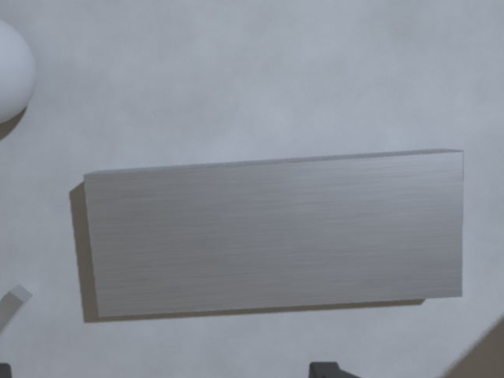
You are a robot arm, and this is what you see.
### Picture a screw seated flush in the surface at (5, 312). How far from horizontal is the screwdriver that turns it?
90°.

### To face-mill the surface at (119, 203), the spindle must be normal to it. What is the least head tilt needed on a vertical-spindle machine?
0°.

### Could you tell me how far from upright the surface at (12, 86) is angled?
27°.

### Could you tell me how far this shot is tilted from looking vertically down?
7°.

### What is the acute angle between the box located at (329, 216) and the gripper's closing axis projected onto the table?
4°.

